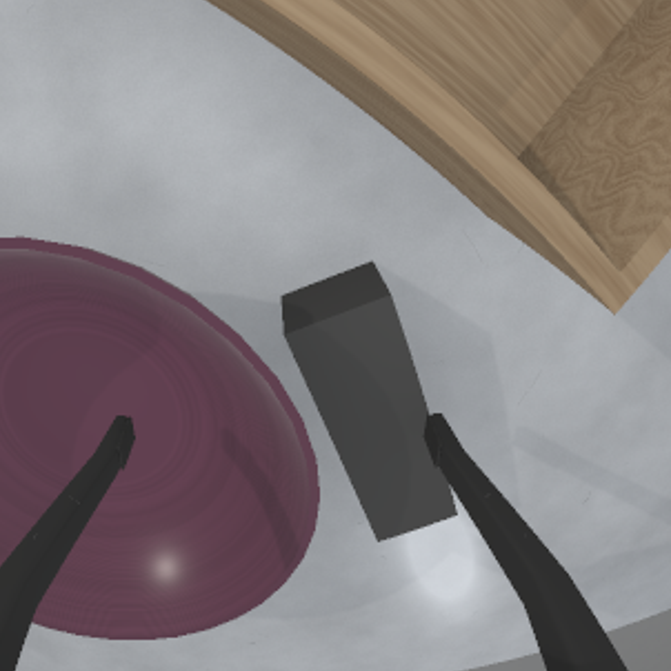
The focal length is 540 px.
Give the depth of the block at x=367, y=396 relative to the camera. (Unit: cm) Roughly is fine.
17 cm.

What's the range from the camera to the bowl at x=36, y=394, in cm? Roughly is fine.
19 cm.

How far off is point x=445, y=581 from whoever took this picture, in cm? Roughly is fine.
27 cm.

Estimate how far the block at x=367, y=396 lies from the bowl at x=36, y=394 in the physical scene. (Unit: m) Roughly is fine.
0.13 m.

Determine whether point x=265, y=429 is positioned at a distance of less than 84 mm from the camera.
No.

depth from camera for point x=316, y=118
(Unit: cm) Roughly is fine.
16 cm.

